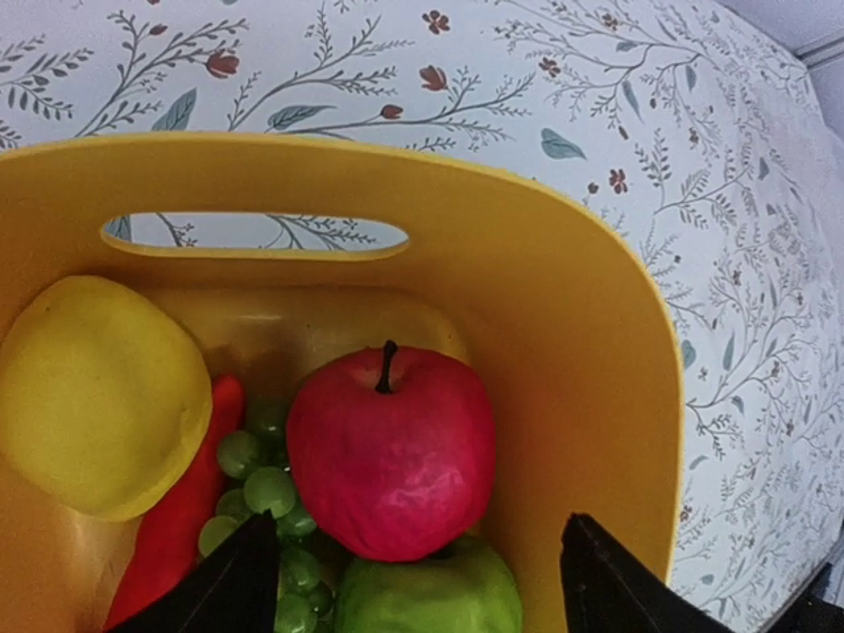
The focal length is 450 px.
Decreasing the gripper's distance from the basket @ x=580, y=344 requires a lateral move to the right.
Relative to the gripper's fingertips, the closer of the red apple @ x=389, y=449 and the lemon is the red apple.
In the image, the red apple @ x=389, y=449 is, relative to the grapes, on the right.
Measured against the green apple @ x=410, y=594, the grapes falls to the left in the image.
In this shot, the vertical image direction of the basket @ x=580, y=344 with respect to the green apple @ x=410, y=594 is up.
